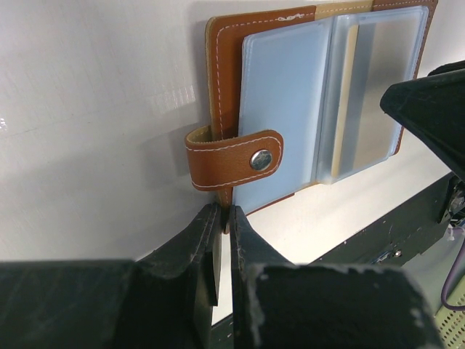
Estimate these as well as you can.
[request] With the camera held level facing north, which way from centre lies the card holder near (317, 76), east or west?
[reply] east
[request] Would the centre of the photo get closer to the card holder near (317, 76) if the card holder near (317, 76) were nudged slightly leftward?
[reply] yes
